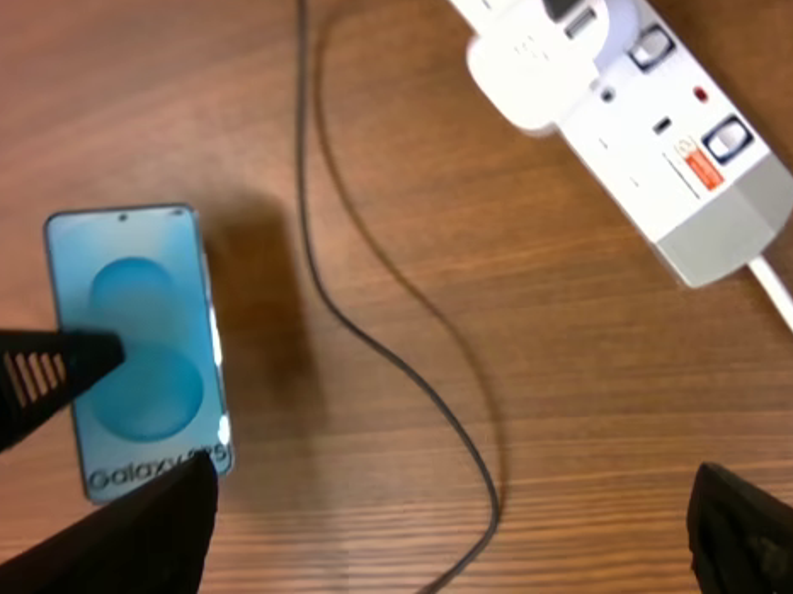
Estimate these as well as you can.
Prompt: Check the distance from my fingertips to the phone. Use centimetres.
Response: about 26.0 cm

